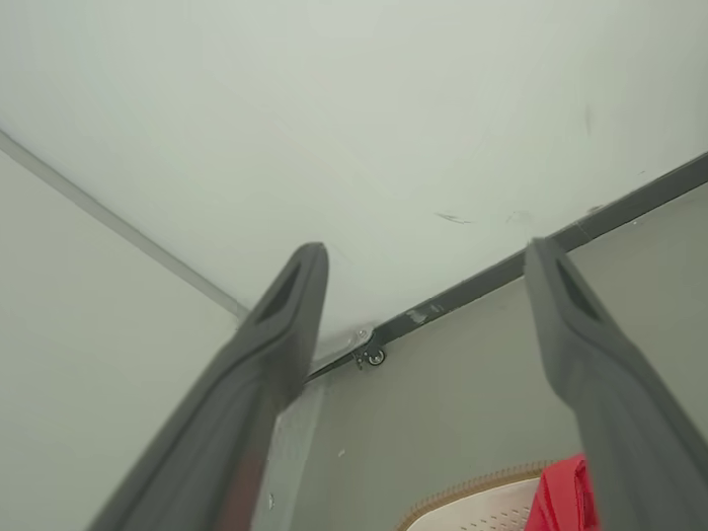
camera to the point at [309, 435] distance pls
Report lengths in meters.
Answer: 1.079 meters
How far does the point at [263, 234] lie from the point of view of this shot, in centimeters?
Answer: 93.5 centimeters
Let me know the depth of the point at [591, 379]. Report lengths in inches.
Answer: 3.1 inches
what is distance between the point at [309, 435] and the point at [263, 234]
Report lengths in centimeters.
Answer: 45.0 centimeters
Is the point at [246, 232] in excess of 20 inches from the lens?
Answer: yes
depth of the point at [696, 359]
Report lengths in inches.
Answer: 22.3 inches
